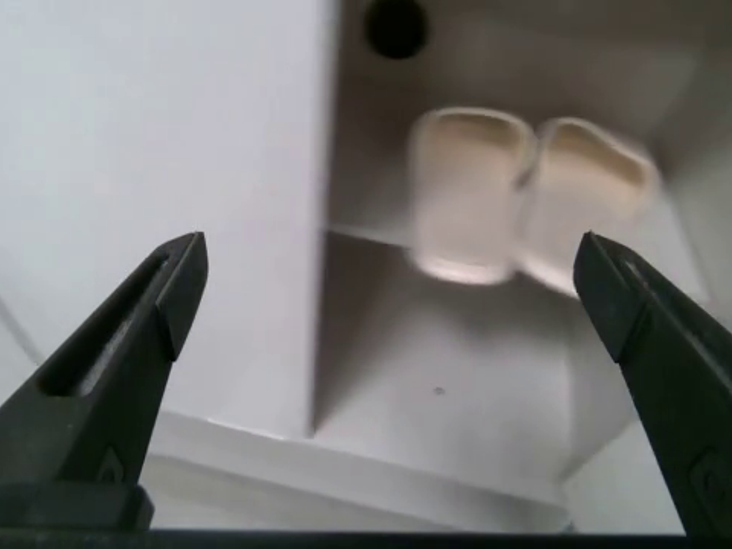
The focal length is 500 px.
**Depth reading at the white slippers @ 523,192, in inches? Roughly is fine.**
15 inches

**From the camera's point of view, which is nearer: the surface at 496,334 or the surface at 383,455?**
the surface at 383,455

**How far into the scene is the surface at 93,95, counting from the camera, in inches? Roughly is fine.**
10 inches

**Say whether the surface at 63,115 is located less than 20 inches from the camera that shot this. True or false?**
true

**Determine the distance from the surface at 63,115 to the white slippers @ 523,192. (in inches) Roughly is fine.**
12 inches

**is the surface at 574,377 more distant from the lens than the surface at 267,369
True or false?**
true

**Tell me how far it is between the surface at 383,455 and the surface at 93,95. (in inches) Roughly is fine.**
15 inches

**If I'm looking through this camera, how far away is the surface at 81,116, in inches? Roughly is fine.**
10 inches

